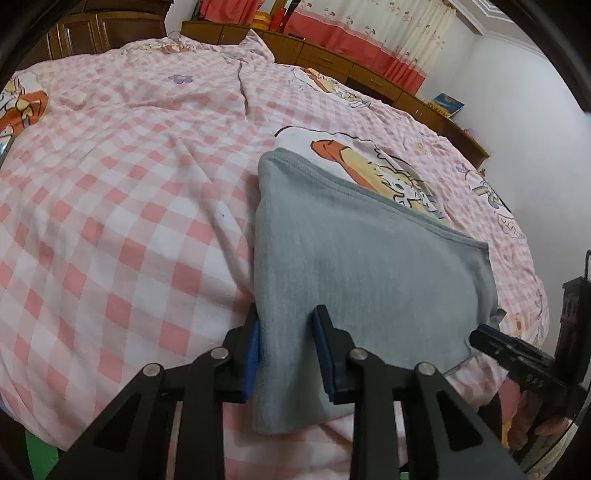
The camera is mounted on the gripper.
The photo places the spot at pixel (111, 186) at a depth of 13.1 cm.
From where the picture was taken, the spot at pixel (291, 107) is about 37.0 cm away.
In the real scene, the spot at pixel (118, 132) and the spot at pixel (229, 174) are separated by 15.6 cm, point to point.
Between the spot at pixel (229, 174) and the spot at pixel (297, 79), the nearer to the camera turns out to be the spot at pixel (229, 174).
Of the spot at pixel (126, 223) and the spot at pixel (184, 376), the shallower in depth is the spot at pixel (184, 376).
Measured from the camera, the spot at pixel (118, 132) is 17.6 cm away.
